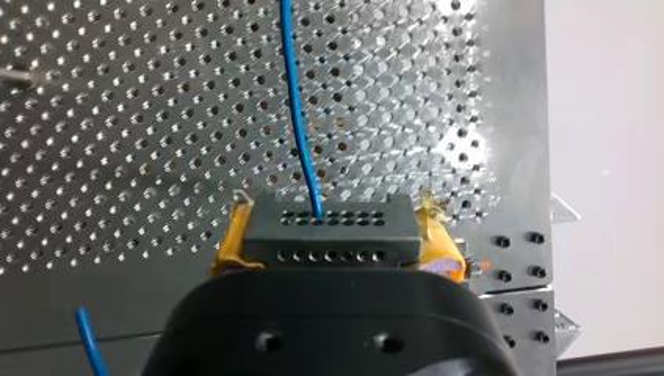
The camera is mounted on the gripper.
The silver perforated metal desk at pixel (118, 118) appears at a camera distance of 37.6 centimetres.
Measured in 3D, the distance from pixel (526, 140) to the silver perforated metal desk at pixel (118, 118) is 33.4 centimetres.
Pixel (578, 271) is at a depth of 43.9 centimetres.
The depth of pixel (113, 279) is 39.5 centimetres.
